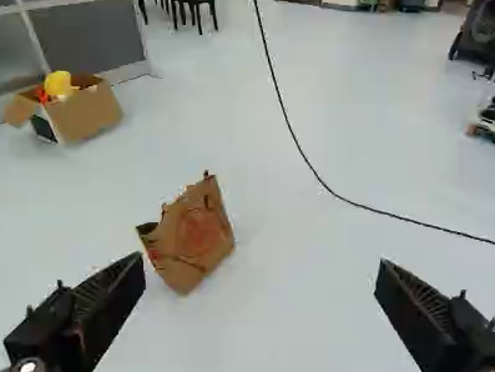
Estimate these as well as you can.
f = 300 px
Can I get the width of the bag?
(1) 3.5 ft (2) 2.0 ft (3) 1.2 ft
(3)
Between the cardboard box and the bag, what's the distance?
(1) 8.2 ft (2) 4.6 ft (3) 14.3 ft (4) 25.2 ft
(2)
